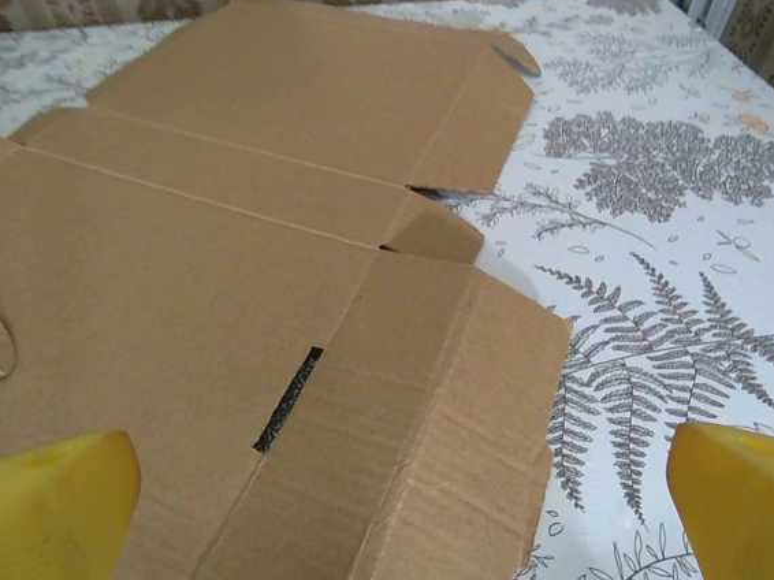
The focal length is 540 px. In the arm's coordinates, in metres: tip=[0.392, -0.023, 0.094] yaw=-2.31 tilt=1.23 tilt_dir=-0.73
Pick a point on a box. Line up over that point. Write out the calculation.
Box: pixel (220, 278)
Where the gripper would land: (407, 563)
Offset right in the image ≈ -0.070 m
Offset up in the image ≈ 0.100 m
Image right, in the arm's axes = (cos(yaw), sin(yaw)) = (cos(-2.31), sin(-2.31)) = (-0.674, -0.739)
Image up, in the arm's axes = (-sin(yaw), cos(yaw)) = (0.739, -0.674)
Move = offset right × image right + offset up × image up = -0.070 × (-0.674, -0.739) + 0.100 × (0.739, -0.674) = (0.121, -0.016) m
Target = tip + move = (0.392, -0.023) + (0.121, -0.016) = (0.513, -0.039) m
Distance to move = √(0.121² + (-0.016)²) = 0.122 m
Lined up before the move (within 0.02 m)? 0.122 ≥ 0.02, so no
